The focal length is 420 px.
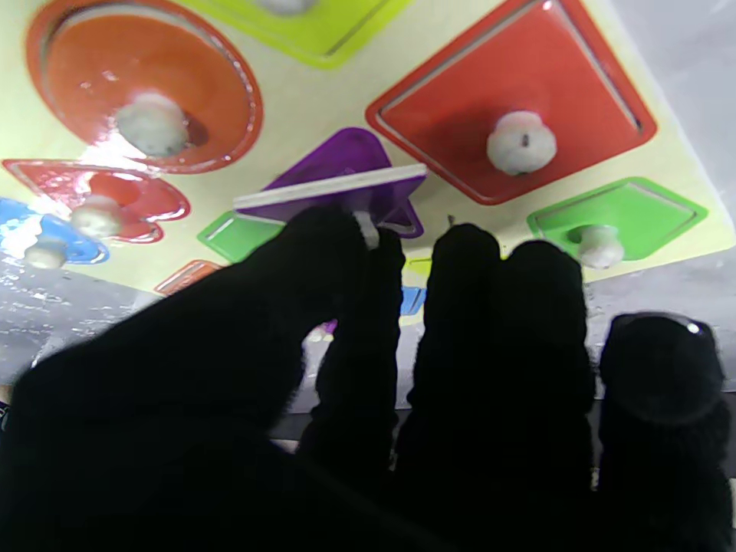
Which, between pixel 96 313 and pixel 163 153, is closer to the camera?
pixel 163 153

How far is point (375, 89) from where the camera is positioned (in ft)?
0.294

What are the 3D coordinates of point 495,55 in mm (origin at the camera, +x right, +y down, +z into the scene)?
(25, -43, 79)

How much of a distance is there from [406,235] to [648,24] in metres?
0.083

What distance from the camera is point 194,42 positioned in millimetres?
85

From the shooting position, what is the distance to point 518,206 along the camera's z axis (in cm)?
12.0

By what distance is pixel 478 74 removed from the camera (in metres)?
0.083

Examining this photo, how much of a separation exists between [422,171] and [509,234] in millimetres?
43

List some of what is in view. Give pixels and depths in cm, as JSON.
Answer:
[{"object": "red square", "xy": [511, 115], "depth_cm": 8.8}, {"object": "orange circle", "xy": [144, 85], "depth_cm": 9.7}, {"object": "board", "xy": [312, 100], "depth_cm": 9.5}]

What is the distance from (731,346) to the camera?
0.233 meters

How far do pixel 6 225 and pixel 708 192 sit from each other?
0.242 m

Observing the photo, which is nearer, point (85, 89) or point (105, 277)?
point (85, 89)

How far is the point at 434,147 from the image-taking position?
0.334 ft

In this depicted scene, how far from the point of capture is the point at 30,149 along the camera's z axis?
12.5cm

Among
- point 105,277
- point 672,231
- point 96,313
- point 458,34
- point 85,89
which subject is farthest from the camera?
point 96,313

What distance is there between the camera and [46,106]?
10.8 centimetres

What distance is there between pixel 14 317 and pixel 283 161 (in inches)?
11.65

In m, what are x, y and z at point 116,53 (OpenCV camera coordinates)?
(-0.051, -0.046, 0.090)
